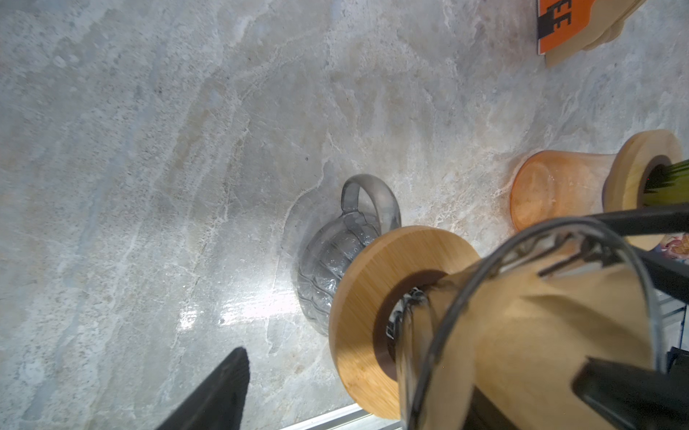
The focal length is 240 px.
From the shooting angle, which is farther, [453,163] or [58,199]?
[453,163]

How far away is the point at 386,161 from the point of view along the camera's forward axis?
0.775 feet

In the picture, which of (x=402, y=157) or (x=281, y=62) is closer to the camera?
(x=281, y=62)

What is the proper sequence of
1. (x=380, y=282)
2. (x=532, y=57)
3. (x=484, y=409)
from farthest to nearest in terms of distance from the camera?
(x=532, y=57), (x=380, y=282), (x=484, y=409)

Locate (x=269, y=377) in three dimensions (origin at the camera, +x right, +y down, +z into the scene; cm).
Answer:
(-6.8, 13.6, 21.4)

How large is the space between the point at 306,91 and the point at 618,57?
1.459 ft

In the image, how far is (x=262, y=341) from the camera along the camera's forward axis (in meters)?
0.210

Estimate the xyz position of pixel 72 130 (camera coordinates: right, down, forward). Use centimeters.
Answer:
(-17.6, -5.1, 15.5)

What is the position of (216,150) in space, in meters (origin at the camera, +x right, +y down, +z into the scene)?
(-0.098, -0.046, 0.185)

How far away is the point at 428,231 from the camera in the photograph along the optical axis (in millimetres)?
127

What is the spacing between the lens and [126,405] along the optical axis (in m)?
0.178

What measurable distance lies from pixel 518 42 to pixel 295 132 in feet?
0.900

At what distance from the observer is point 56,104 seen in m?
0.152

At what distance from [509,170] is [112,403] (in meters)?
0.428

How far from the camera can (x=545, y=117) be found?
1.011 feet

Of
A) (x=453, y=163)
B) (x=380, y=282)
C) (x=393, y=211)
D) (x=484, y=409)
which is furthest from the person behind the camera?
(x=453, y=163)

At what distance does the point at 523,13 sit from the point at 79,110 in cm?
41.7

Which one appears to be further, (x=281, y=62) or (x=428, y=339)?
(x=281, y=62)

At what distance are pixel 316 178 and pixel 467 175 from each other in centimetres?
17.2

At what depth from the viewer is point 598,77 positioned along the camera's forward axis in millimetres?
336

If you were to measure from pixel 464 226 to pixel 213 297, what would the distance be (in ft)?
0.858

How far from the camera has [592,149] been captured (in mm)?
348

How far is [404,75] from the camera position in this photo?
23.5cm
